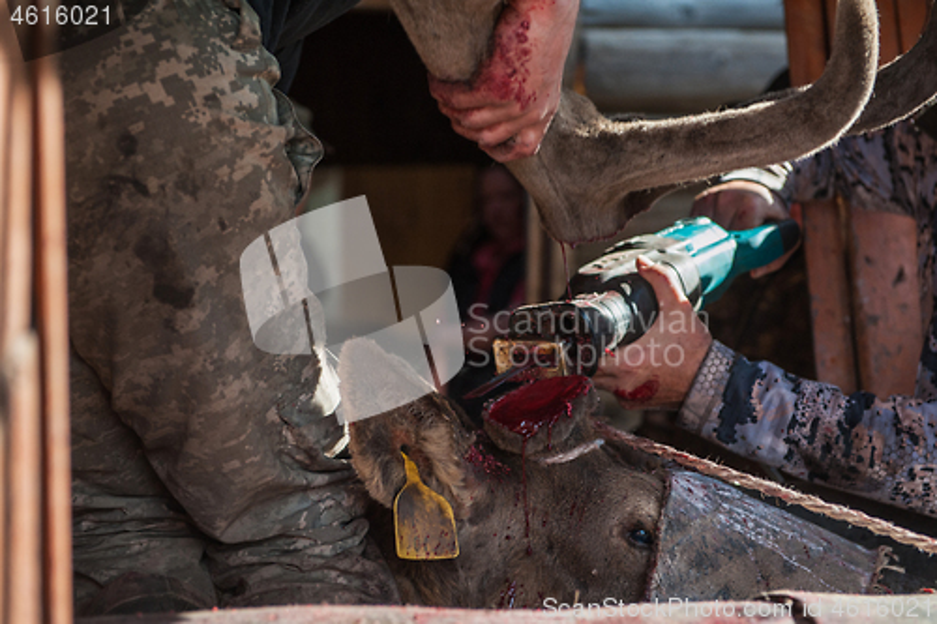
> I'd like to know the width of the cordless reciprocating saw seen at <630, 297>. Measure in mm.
About 91 millimeters, judging by the image.
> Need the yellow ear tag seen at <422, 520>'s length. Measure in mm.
It comes to about 100 millimeters.
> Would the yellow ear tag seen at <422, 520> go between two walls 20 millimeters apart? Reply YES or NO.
NO
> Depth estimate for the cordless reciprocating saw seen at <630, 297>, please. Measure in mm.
1266 millimeters, roughly.
